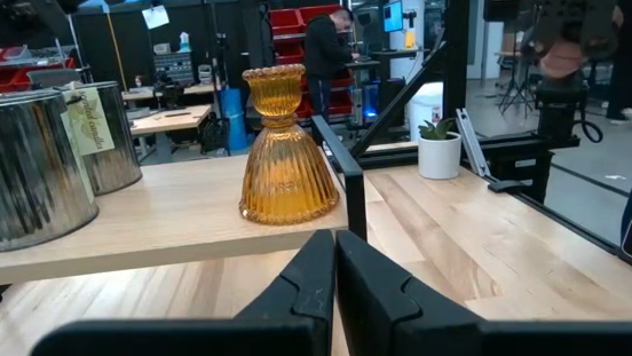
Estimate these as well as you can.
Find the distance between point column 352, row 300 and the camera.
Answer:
8.1 centimetres
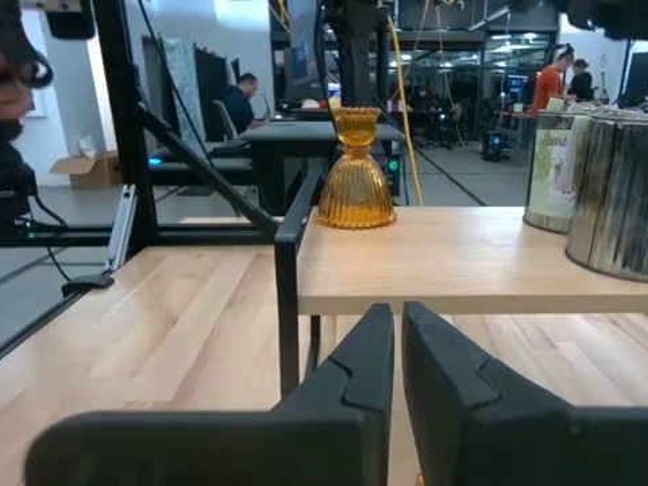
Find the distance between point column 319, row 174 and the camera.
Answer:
38.0 centimetres
